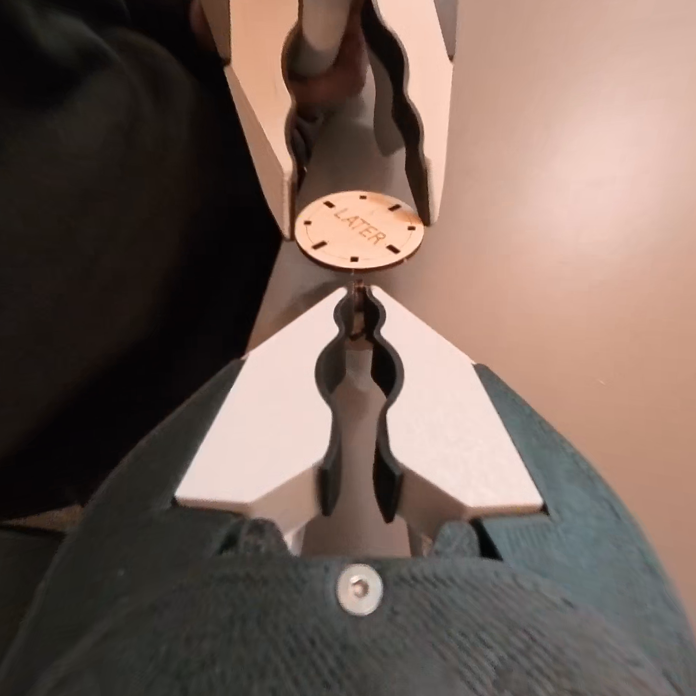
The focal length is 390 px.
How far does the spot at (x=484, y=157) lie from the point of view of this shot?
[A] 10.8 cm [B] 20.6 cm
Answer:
[B]
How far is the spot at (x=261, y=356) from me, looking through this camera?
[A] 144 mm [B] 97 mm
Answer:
[B]
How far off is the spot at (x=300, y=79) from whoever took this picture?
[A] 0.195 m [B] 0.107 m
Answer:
[A]
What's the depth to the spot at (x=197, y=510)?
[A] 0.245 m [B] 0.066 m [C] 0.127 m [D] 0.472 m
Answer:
[B]
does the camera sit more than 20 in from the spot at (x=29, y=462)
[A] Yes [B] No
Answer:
[B]
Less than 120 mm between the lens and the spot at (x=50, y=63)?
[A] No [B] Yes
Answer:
[A]
